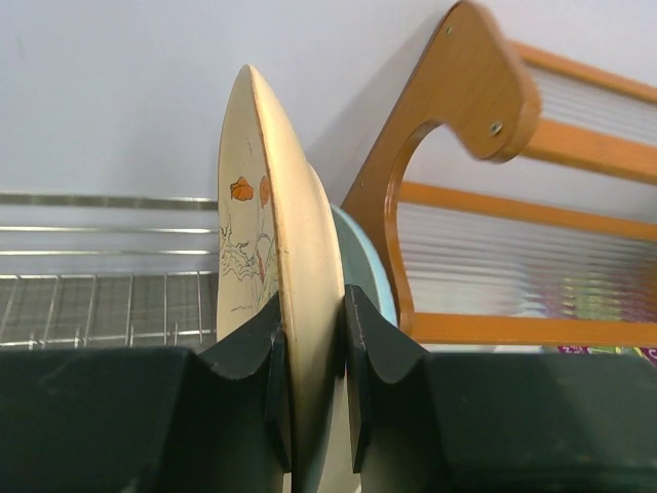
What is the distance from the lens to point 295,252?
10.1 cm

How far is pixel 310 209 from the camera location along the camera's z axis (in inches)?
4.41

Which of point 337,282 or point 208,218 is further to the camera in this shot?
point 208,218

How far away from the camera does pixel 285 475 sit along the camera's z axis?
0.317 ft

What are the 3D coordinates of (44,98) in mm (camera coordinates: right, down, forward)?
(-167, -87, 233)

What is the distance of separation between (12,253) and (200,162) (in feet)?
0.602

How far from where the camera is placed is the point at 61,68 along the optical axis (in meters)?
0.220

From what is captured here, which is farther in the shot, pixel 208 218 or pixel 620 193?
pixel 620 193

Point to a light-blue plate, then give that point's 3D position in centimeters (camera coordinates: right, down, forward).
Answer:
(364, 272), at (1.9, 1.5, 21.9)

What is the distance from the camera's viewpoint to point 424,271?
0.443 m

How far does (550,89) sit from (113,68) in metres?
0.269

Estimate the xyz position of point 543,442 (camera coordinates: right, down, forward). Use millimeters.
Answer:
(16, 15, 30)

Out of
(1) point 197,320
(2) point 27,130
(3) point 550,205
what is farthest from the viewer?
(3) point 550,205

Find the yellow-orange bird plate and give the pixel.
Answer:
(277, 267)

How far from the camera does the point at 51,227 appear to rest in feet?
1.050

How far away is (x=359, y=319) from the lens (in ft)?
0.344

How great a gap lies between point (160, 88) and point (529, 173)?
323mm

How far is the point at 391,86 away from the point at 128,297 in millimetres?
296

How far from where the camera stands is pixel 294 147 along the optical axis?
0.381 ft

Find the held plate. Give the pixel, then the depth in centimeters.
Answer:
[303, 257], 10.4 centimeters
